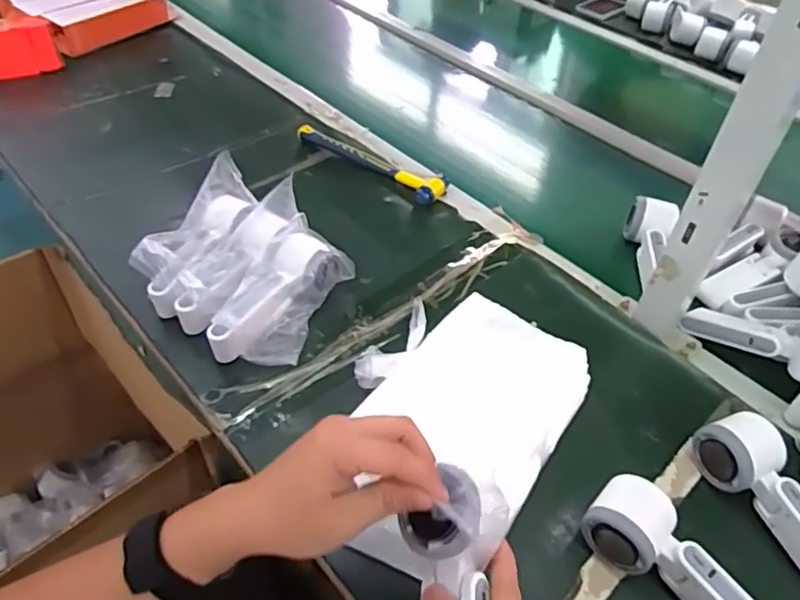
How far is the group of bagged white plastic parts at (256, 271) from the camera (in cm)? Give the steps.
Opposite edges: (137, 243), (295, 364)
Physical size ~ 21.0 cm
Apparent size = sqrt((295 - 137)**2 + (364 - 243)**2) = 199 px
Focal length ~ 590 px
Depth = focal length * physical size / apparent size = 590 * 21.0 / 199 = 62.3 cm
